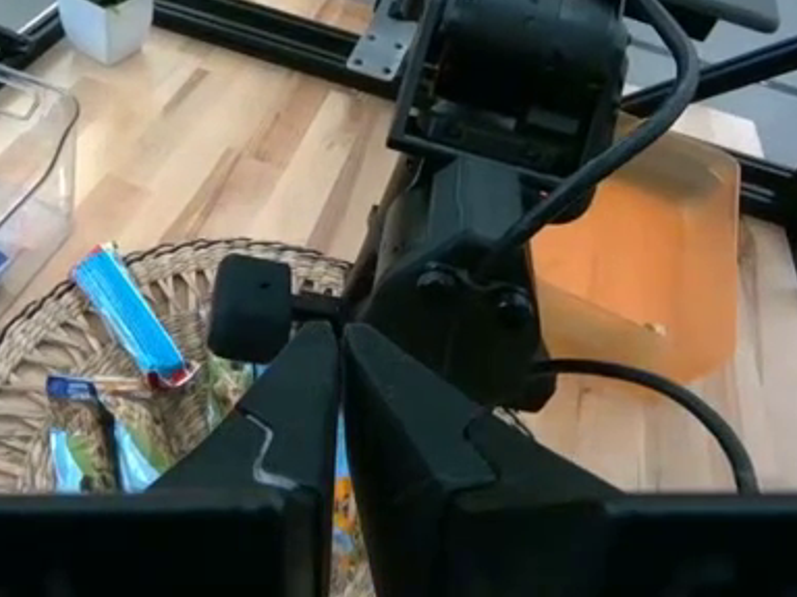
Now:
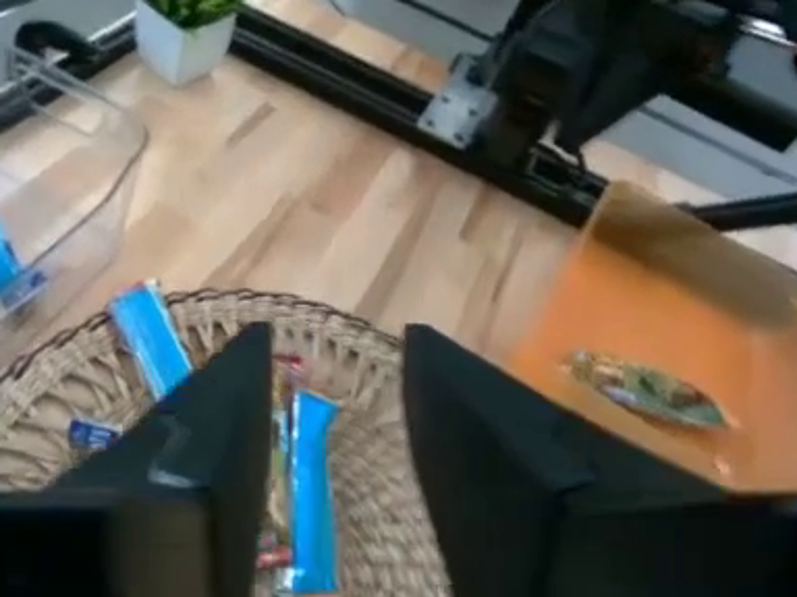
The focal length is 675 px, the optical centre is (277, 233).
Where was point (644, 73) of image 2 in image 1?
moved
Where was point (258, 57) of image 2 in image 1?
[185, 25]
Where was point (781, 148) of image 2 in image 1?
[701, 37]
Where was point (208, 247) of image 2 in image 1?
[159, 208]
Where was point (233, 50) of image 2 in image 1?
[159, 22]
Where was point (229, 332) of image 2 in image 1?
[189, 281]
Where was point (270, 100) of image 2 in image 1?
[203, 64]
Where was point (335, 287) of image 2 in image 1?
[285, 225]
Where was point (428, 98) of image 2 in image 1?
[355, 39]
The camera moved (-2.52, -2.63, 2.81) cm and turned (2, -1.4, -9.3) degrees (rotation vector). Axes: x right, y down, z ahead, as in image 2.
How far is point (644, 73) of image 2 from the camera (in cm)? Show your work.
In image 1: it moved, so can't triangulate
Depth ≈ 31.4 cm
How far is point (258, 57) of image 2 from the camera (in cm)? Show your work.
In image 1: (185, 25)
Lens distortion: small
With the camera's turn undone = (185, 25) rotated by (-2, 1.4, 9.3) degrees = (235, 40)
Parallax in x = 235 − 258 = -23 px
Pixels from centre = 235 − 277 = -42 px
Depth = (focal length × move right − pixels from centre × move ahead) ÷ parallax = (675 × (-2.52) − (-42) × 2.81) ÷ (-23) = (-1701 − (-118.02)) ÷ (-23) = -1582.98 ÷ (-23) = 68.8 cm
